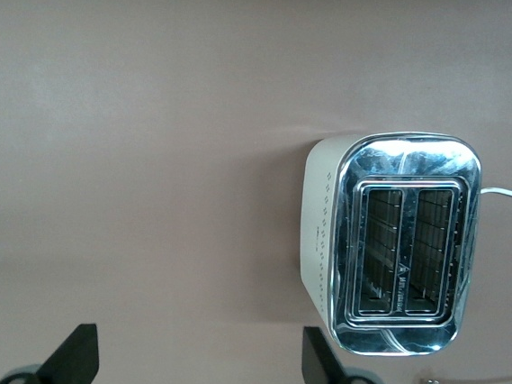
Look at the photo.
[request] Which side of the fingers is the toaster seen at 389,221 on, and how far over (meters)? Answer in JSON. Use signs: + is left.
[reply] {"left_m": -0.193}
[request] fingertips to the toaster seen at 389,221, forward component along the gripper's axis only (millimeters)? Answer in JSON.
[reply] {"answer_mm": 221}
